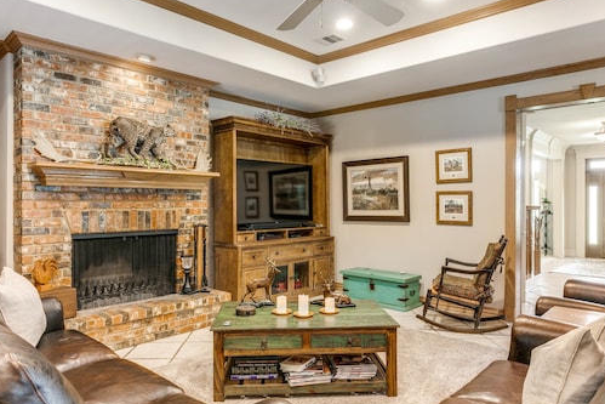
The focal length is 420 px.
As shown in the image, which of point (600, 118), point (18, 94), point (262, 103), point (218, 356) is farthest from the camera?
point (600, 118)

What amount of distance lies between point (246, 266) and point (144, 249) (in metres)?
1.13

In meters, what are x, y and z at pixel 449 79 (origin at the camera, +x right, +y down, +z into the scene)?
(1.59, -1.32, 4.59)

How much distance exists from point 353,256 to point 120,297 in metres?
3.09

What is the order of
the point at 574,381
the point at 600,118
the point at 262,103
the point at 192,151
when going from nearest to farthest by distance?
the point at 574,381
the point at 192,151
the point at 262,103
the point at 600,118

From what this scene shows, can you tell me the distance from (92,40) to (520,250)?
461 cm

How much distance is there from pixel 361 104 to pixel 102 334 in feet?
13.5

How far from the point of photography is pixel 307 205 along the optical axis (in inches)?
241

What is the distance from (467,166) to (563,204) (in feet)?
20.6

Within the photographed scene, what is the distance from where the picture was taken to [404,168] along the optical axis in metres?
5.38

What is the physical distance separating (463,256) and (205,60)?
3517 millimetres

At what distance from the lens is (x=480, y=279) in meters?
4.23

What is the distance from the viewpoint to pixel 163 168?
4.14 meters

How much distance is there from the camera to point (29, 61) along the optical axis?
11.3 ft

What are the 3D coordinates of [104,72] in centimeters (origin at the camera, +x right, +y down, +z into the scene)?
(-182, -119, 390)

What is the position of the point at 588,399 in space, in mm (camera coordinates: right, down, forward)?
(874, 604, 1289)

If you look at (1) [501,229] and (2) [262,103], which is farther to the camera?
(2) [262,103]

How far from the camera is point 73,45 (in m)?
3.57

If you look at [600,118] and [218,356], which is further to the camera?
[600,118]

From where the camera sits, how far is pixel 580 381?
4.36 ft

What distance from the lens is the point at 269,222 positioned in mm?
5460

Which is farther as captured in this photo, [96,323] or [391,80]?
[391,80]

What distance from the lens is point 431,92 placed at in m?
5.07
